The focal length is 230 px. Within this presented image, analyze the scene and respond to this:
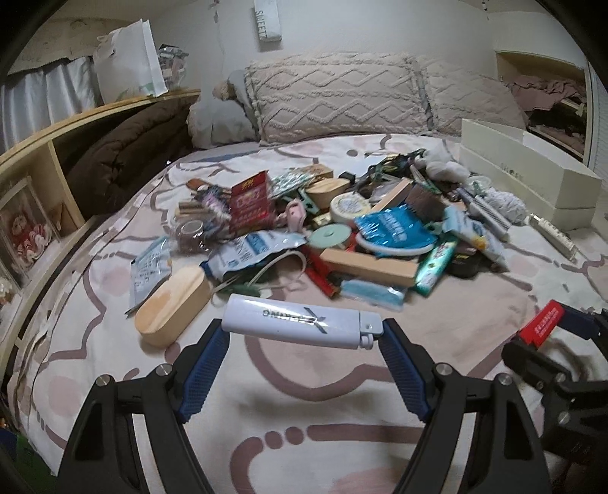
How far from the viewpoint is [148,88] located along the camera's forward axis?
1.758 ft

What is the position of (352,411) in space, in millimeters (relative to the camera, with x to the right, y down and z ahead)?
(31, 90, 117)

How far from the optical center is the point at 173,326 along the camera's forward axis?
16.7 centimetres

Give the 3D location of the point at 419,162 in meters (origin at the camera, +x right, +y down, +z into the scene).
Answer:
(0.199, -0.166, 0.332)

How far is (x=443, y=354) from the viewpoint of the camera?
13.2 cm

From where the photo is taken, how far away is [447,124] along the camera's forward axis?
2.252 feet

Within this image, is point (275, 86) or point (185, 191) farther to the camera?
point (275, 86)

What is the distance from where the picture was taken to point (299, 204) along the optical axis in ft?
0.878

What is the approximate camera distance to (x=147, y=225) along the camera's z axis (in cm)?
32.9

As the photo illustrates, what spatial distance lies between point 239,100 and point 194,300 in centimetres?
87.2

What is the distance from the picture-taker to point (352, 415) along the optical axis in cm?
11.5

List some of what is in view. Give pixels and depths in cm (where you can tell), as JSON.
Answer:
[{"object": "white lighter", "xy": [300, 321], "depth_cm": 10.2}, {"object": "wooden oval block", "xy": [173, 306], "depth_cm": 17.1}, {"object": "wooden shelf", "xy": [57, 152]}, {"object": "red lighter", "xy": [542, 323]}]

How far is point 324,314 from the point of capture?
10.6 centimetres

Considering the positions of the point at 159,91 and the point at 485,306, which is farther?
the point at 159,91

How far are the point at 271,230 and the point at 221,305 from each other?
3.81 inches

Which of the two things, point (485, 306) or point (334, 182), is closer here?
point (485, 306)

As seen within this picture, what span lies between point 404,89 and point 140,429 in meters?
1.085

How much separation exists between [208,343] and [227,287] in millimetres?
123
